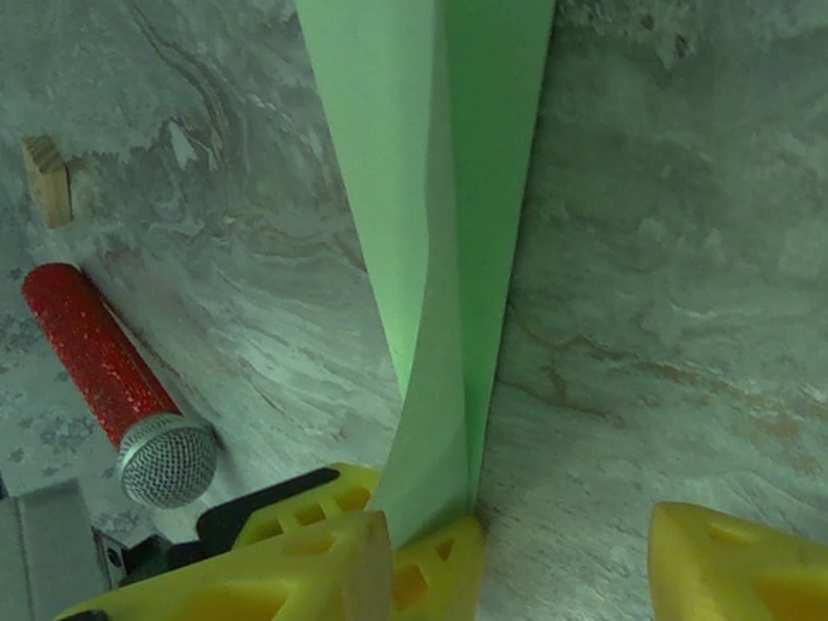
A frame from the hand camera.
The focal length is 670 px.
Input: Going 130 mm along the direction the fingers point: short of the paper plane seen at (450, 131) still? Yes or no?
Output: No
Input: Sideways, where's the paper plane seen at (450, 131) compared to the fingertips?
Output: Left: 14 mm
